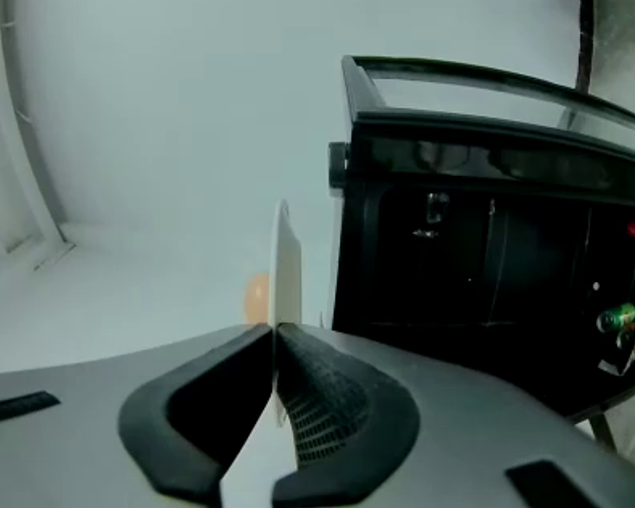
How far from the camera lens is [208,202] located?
3.170ft

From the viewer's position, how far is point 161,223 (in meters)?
1.050

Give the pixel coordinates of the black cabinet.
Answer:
[516, 255]

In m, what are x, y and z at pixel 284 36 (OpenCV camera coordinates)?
(-0.083, -0.661, 0.559)

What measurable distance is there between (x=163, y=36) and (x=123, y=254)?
3.786 ft

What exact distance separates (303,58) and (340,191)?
683mm

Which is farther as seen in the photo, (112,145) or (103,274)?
(103,274)

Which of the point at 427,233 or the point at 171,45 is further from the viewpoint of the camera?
the point at 171,45

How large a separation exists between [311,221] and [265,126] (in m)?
0.428

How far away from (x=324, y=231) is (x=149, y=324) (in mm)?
827

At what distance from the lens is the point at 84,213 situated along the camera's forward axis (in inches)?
41.24

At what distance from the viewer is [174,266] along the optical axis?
1112mm

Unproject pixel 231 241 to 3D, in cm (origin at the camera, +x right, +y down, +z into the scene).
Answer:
(-39.7, -5.2, 108.4)

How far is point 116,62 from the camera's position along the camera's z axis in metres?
0.560

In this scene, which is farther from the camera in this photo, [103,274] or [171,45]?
[103,274]

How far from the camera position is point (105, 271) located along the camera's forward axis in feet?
3.384

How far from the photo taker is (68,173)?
2.906 ft

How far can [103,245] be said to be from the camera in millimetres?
1133
